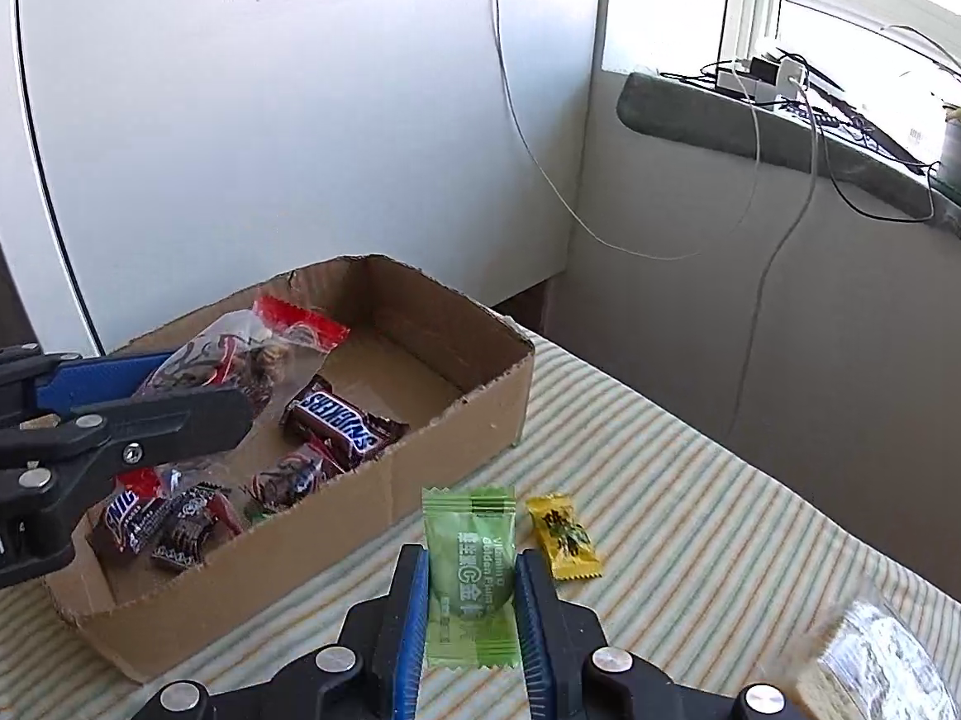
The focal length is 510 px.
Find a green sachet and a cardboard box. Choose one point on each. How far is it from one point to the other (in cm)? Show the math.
Green sachet: pixel (468, 573), depth ~ 12.1 cm
Cardboard box: pixel (463, 442), depth ~ 24.7 cm
Difference across the image ~ 3.0 cm
Depth difference = 24.7 - 12.1 = 12.6 cm
Distance = sqrt(difference across the image**2 + depth difference**2) = sqrt(3.0**2 + 12.6**2) = 13.0 cm
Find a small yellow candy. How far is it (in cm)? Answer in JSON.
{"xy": [564, 535], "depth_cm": 24.2}
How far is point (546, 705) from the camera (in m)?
0.072
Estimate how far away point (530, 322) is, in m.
0.825
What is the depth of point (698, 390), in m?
0.655
